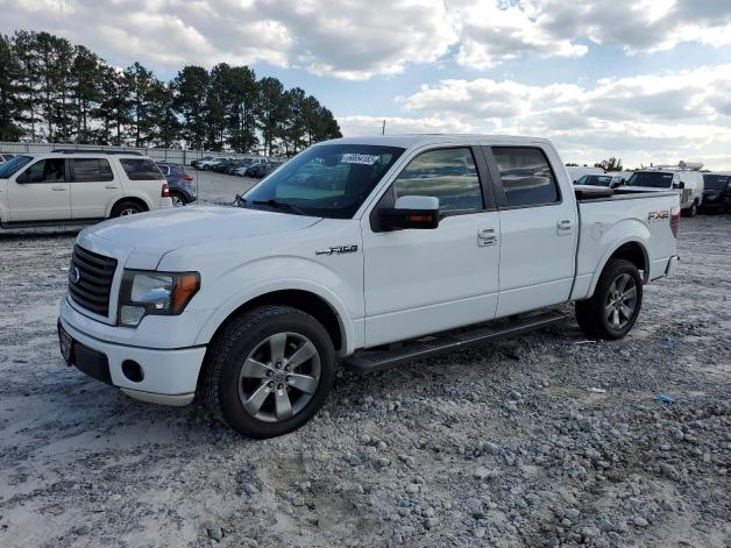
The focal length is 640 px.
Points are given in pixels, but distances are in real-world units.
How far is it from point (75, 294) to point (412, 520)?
8.18 ft

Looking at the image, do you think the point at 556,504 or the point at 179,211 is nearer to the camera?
the point at 556,504

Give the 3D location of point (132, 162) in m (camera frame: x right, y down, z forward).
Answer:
(-4.96, -2.38, 13.54)

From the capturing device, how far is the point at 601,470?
364 centimetres

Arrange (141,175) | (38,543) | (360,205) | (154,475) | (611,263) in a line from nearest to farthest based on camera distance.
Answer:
(38,543) → (154,475) → (360,205) → (611,263) → (141,175)

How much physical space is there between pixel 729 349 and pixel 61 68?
273 feet

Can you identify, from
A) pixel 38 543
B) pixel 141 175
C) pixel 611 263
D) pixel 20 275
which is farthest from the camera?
pixel 141 175

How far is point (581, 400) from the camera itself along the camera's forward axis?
15.3 feet

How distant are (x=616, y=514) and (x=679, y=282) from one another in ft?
24.6

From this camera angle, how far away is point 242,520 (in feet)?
10.1

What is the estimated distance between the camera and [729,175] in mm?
28431

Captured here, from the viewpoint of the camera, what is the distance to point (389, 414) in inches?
171

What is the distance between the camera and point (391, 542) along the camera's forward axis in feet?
9.62

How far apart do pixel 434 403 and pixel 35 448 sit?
2.56 m

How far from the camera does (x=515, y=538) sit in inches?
118

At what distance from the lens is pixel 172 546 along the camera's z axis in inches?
113

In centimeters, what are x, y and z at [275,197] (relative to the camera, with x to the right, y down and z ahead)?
(-67, -57, 471)

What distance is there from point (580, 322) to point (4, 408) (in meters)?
4.88

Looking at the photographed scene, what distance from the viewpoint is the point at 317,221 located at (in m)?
4.08

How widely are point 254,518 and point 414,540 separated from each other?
79 centimetres

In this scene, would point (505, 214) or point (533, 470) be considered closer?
point (533, 470)

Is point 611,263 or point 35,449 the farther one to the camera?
point 611,263

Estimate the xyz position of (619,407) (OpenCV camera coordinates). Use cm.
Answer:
(181, 95, 453)
